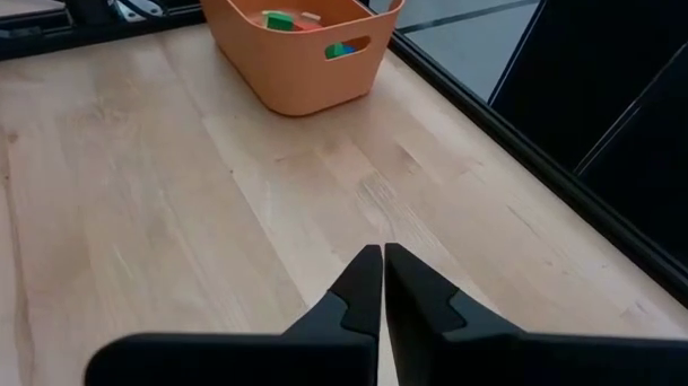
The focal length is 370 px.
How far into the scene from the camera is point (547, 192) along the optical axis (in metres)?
0.41

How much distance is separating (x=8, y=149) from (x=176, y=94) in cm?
17.8

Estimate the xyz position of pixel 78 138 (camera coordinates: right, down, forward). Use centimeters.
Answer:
(-28.9, -6.0, 39.5)

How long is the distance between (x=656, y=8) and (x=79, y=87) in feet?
4.61

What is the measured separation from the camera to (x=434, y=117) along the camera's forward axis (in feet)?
1.54

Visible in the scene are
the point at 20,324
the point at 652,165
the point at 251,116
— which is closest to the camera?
the point at 20,324

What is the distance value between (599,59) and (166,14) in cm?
132.6

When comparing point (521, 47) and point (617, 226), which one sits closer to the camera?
point (617, 226)

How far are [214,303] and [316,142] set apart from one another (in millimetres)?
208

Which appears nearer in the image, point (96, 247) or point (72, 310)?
point (72, 310)

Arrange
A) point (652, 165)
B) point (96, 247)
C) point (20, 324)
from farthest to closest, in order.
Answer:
point (652, 165), point (96, 247), point (20, 324)

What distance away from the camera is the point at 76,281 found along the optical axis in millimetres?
298

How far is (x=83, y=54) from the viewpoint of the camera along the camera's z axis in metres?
0.49

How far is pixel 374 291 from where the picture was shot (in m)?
0.07

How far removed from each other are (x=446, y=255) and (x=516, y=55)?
1.49 meters

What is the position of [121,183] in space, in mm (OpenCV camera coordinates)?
(-223, -10, 363)

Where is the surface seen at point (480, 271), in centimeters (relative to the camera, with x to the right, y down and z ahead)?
(12.7, 7.3, 33.8)

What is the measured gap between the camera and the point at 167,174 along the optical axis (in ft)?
1.23

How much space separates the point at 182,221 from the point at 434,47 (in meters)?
2.19

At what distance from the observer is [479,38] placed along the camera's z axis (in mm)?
2324

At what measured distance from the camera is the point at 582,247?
364 mm

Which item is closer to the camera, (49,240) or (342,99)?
(49,240)

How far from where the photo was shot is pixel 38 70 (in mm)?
459
